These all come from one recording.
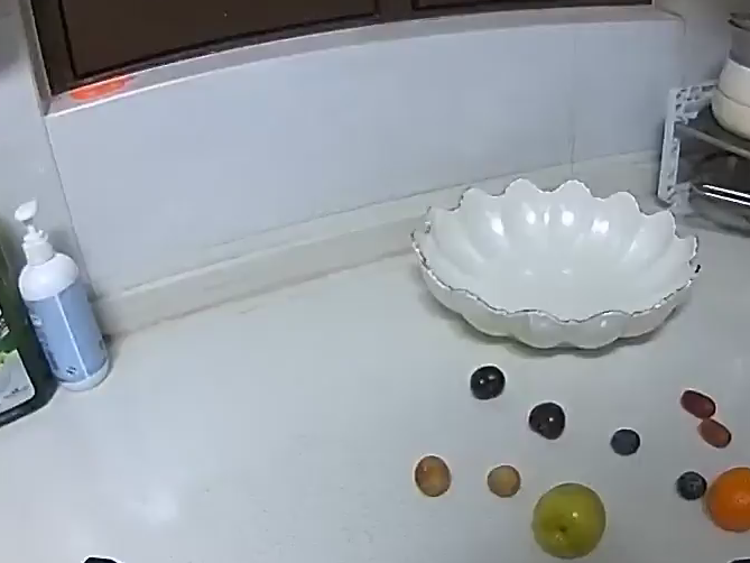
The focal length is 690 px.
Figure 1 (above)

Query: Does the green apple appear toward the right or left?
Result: Right
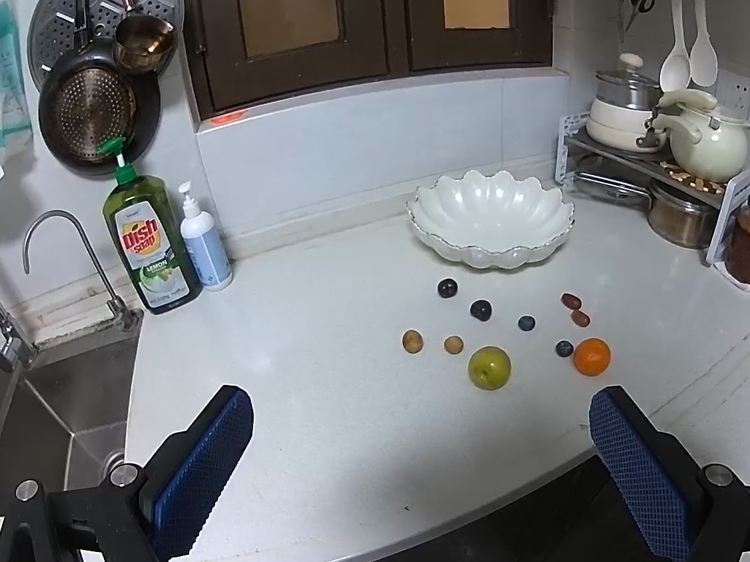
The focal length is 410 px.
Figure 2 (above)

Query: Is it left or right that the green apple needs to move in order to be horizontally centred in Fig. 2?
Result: Left
